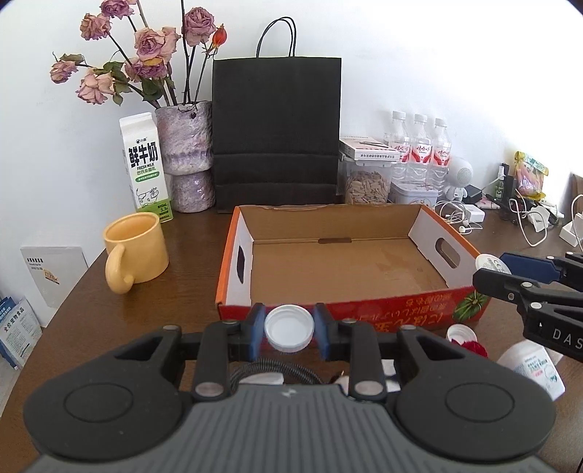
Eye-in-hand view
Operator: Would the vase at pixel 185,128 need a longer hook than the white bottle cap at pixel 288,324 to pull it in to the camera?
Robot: yes
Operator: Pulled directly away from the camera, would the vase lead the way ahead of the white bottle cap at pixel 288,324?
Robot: yes
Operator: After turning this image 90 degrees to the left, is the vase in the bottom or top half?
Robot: bottom
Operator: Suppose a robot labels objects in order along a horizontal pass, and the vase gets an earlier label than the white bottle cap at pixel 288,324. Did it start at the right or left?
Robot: left
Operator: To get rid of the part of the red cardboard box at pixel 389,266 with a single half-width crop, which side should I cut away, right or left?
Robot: right
